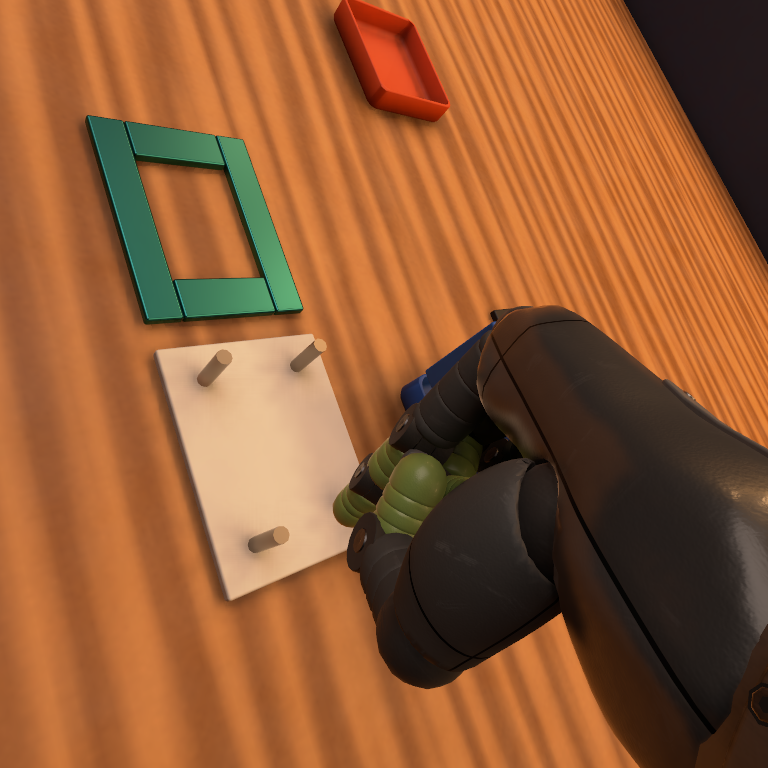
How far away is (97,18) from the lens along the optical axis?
0.423 meters

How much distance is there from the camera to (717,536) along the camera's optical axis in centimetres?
6.9

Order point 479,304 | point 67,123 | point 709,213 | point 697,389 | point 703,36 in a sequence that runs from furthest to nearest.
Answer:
point 703,36 > point 709,213 > point 697,389 > point 479,304 > point 67,123

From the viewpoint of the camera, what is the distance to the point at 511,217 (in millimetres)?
680

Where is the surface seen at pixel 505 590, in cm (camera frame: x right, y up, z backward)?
(2.1, -3.6, -9.6)

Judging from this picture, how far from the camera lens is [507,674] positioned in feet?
1.365

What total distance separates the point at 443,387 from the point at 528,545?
0.066 m

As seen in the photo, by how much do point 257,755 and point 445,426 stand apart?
255mm

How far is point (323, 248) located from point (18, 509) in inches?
11.70

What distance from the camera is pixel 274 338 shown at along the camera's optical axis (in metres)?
0.398

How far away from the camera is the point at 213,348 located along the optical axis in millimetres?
366

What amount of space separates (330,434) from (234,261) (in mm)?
150

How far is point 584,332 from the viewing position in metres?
0.121

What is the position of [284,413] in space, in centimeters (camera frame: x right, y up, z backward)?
(-6.9, -2.1, -37.9)

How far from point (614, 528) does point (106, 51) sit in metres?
0.500

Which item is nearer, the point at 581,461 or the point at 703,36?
the point at 581,461

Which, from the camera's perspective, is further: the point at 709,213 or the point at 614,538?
the point at 709,213

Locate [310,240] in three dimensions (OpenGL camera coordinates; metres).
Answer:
(-0.063, 0.123, -0.466)

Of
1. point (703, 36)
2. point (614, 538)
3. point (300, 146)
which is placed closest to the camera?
point (614, 538)

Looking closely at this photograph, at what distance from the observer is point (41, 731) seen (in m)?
0.252

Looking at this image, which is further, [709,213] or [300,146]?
[709,213]

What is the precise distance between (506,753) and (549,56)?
3.447 feet

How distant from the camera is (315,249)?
46.6 centimetres
